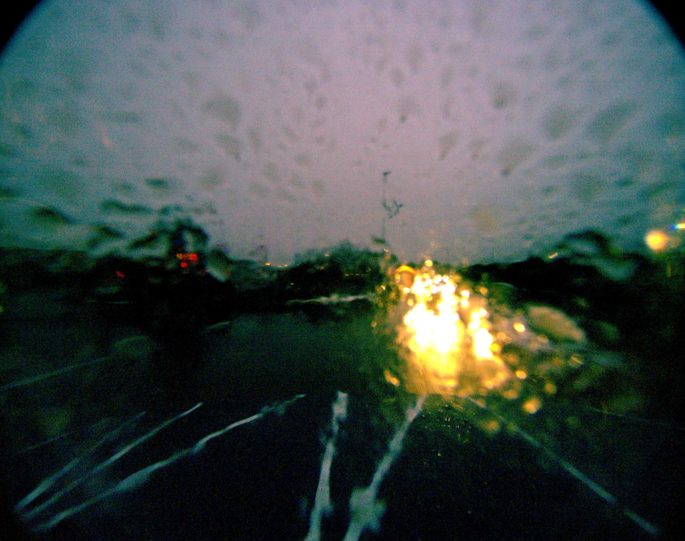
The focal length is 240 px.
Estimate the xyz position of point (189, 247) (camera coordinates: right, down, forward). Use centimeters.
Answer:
(-933, -154, 1458)

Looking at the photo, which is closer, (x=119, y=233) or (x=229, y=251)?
(x=119, y=233)

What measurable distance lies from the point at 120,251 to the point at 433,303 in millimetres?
26127

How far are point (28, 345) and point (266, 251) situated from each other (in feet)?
109

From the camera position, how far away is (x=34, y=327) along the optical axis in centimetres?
866

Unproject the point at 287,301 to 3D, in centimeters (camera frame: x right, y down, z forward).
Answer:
(-311, 158, 1328)

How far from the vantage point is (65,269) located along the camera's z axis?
213 feet

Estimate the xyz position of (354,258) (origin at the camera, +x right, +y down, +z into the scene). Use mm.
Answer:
(1406, -1998, 32370)

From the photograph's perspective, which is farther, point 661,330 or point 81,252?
point 81,252

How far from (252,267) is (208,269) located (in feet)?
202

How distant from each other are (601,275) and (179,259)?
18951mm

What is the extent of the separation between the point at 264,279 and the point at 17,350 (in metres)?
70.8

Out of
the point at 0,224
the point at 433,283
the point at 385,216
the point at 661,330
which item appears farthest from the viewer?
the point at 0,224

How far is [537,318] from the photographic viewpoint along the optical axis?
690cm

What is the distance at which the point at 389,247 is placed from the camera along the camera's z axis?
18.2m

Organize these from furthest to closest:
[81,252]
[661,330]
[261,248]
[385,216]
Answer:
[81,252], [261,248], [385,216], [661,330]

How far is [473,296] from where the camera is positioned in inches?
676

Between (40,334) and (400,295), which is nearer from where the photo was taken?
(40,334)

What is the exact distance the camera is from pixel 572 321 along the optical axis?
20.4 ft

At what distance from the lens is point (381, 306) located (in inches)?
624

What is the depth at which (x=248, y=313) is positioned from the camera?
12.7m

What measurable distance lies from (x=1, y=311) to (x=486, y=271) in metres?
46.5

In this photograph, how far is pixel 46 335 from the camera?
7.50 metres
